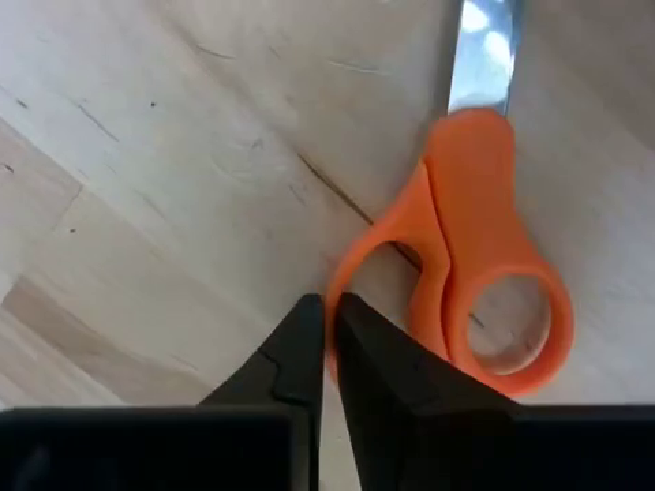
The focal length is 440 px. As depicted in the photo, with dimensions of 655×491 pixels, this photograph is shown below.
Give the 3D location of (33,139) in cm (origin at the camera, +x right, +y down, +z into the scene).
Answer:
(-7.0, -2.5, 10.0)

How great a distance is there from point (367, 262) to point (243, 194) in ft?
0.117

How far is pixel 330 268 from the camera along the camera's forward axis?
11.5cm

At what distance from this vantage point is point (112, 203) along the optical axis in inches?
4.15

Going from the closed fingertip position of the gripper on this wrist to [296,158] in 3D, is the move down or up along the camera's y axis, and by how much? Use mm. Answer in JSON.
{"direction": "up", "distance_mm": 39}

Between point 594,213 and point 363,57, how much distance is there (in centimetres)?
6.4

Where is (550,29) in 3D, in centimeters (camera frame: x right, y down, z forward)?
(4.6, -4.5, 9.5)

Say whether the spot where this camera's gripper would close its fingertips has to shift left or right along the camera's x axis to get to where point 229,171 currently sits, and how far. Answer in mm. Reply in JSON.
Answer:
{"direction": "left", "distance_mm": 26}

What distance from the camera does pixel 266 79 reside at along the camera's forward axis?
0.098 metres

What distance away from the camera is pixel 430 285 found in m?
0.112

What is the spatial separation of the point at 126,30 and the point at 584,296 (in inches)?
4.89

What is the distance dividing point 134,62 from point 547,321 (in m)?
0.120

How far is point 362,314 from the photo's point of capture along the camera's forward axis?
95 millimetres

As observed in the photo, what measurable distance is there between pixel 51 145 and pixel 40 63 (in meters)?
0.018

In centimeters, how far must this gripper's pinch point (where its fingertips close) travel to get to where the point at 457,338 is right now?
3.0

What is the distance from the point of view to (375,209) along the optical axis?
10.8cm

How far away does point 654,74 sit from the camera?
9.8cm

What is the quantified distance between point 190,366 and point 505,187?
9.2 cm

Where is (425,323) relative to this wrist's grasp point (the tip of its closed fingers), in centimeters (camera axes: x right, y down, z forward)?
(2.2, 0.1, 0.4)

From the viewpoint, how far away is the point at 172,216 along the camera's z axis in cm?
10.7

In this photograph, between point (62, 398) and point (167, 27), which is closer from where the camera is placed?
point (167, 27)

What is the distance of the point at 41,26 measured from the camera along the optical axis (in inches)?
3.70

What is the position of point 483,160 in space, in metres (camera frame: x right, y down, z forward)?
(0.036, -0.020, 0.105)
